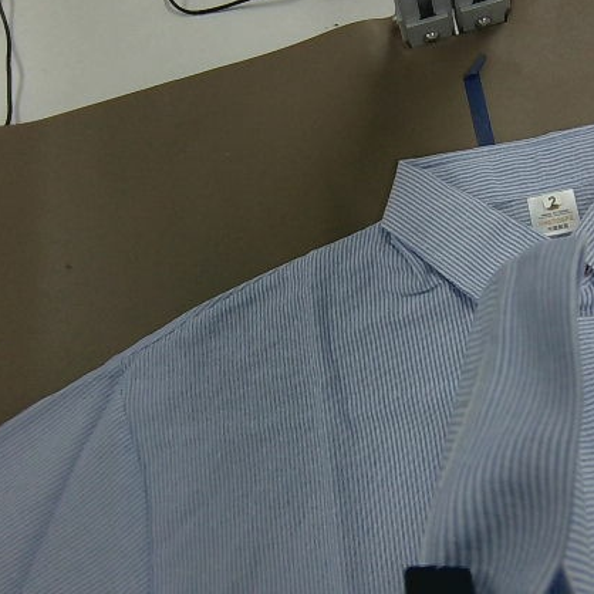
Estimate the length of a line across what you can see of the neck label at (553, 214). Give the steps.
Real size ≈ 2.7 cm
Opposite edges: (530, 219), (577, 209)
Size in the image = √((577 - 530)² + (219 - 209)²) = 48 px
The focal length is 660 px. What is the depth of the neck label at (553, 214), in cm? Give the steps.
Depth = focal length · real size / size in the image = 660 · 2.7 / 48 = 37.1 cm
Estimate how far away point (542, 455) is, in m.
0.182
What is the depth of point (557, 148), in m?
0.379
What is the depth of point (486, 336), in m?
0.216
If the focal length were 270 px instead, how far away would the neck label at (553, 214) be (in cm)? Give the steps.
Depth = focal length · real size / size in the image = 270 · 2.7 / 48 = 15.2 cm
